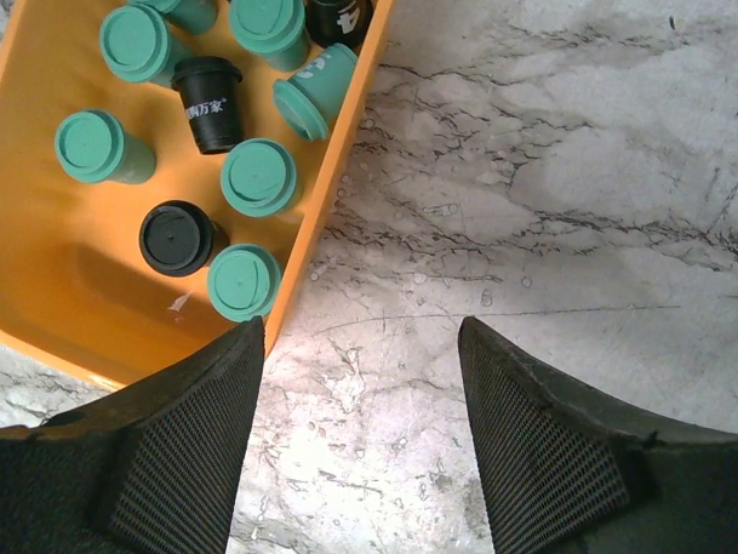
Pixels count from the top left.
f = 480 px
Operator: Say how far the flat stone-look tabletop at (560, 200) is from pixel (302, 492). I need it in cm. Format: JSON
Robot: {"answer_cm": 20.9}
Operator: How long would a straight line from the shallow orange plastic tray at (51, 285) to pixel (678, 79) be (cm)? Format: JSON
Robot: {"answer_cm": 34.3}
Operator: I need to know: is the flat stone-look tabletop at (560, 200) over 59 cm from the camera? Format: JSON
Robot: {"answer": false}
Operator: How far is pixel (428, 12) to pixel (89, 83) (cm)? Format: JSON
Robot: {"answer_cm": 18.5}
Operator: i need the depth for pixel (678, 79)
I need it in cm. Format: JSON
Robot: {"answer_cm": 23.6}
